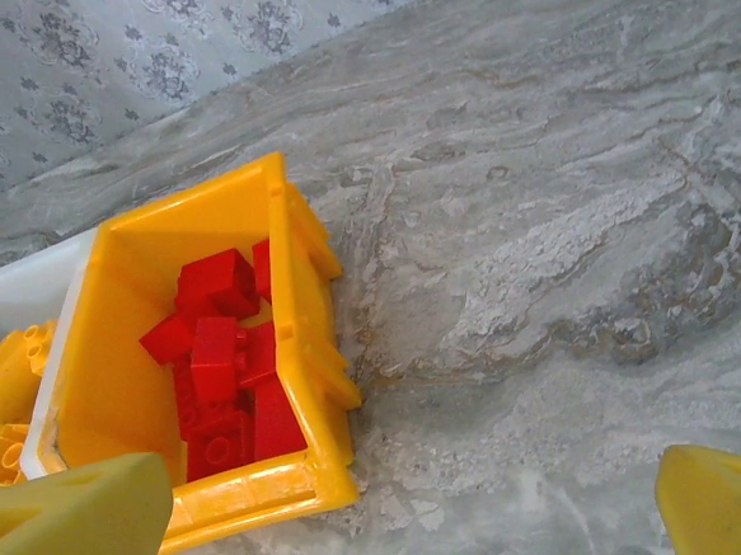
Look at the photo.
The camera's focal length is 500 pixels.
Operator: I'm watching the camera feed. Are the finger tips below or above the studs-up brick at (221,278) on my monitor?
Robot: Below
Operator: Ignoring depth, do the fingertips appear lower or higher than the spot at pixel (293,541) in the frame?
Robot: Higher
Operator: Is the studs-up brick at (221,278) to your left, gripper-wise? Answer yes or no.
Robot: Yes
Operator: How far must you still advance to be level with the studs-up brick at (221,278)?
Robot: 20.2 cm
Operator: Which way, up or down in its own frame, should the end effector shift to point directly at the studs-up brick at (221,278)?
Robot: Down
